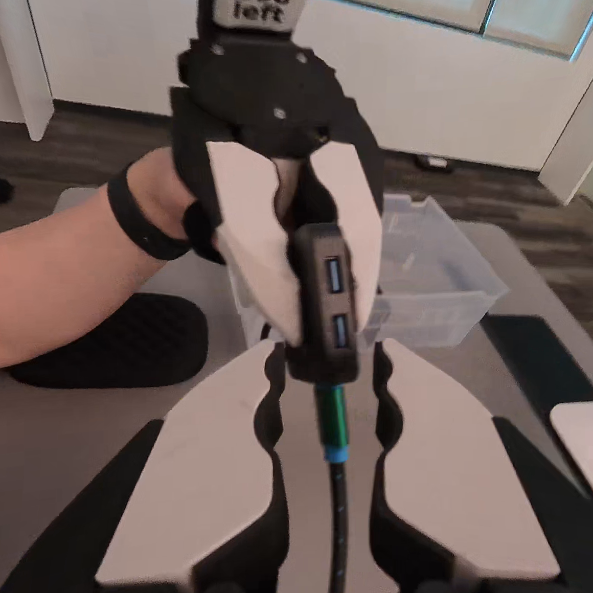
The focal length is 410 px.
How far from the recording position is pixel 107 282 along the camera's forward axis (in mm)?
351

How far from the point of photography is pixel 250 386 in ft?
0.340

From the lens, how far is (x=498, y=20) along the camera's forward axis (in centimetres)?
276.7

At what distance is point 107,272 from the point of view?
13.58 inches

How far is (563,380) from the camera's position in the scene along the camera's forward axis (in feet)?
1.654

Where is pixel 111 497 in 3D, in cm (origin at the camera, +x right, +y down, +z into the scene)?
(-3.4, 3.8, 7.3)

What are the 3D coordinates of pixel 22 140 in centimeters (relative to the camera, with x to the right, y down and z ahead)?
(-132.5, -70.1, 234.2)

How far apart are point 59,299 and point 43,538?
0.326 meters

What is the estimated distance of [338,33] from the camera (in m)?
2.658

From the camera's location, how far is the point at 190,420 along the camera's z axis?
0.093 meters

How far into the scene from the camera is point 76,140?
244.3cm

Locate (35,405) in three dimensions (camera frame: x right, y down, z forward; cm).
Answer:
(-23.5, 10.7, 38.6)

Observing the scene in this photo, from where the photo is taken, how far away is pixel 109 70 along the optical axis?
2.621m
